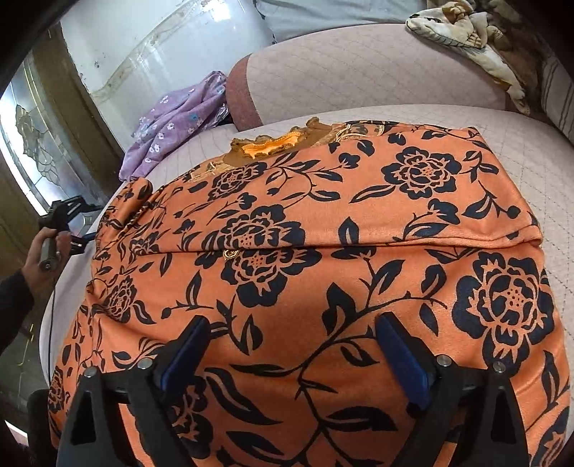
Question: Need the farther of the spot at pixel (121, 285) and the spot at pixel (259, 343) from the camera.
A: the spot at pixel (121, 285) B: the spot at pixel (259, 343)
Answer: A

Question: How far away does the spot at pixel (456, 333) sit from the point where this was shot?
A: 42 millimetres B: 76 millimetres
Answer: B

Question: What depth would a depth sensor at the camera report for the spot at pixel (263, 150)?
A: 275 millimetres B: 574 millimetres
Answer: A

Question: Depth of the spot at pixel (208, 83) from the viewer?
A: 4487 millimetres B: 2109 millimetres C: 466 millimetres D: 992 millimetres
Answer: C

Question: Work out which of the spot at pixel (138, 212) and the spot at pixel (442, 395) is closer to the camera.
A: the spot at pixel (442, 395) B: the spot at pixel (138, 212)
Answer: A

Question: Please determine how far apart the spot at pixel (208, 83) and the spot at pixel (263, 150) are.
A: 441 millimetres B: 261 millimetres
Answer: A

